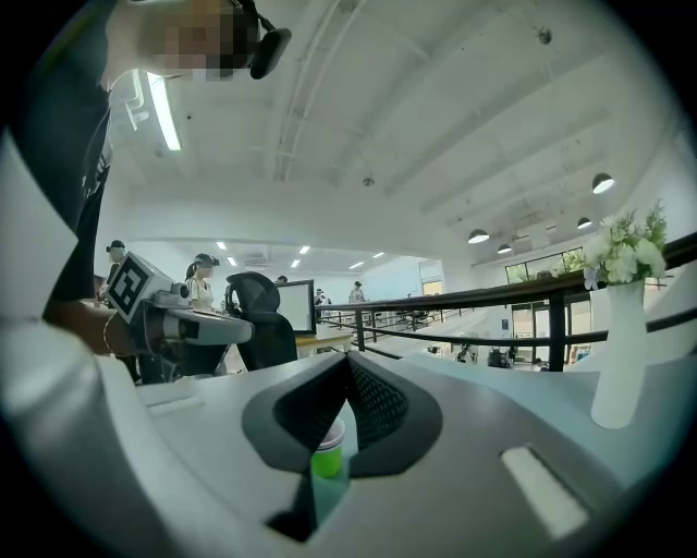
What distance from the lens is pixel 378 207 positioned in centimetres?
392.8

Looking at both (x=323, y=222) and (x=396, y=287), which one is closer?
(x=323, y=222)

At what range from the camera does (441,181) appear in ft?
11.30

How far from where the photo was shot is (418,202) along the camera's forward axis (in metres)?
4.31

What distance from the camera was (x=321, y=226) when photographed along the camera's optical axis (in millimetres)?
3265

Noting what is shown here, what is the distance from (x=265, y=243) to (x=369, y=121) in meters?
2.72

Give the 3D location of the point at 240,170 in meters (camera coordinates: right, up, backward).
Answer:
(-2.042, 1.934, -2.477)

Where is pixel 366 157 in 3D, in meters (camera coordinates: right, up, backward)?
(0.334, 2.194, -2.743)

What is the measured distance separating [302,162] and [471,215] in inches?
192.75

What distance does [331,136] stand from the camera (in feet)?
7.39

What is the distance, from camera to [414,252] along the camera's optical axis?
14.550ft

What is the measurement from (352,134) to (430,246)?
3.84m

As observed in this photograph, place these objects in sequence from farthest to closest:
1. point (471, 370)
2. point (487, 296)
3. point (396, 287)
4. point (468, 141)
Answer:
point (396, 287) → point (468, 141) → point (487, 296) → point (471, 370)

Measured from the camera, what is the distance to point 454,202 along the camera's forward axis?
13.151 feet

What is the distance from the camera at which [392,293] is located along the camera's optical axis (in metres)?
5.73

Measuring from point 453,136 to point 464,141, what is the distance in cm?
29.8

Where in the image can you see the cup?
(328, 452)

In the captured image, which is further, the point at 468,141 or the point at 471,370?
the point at 468,141
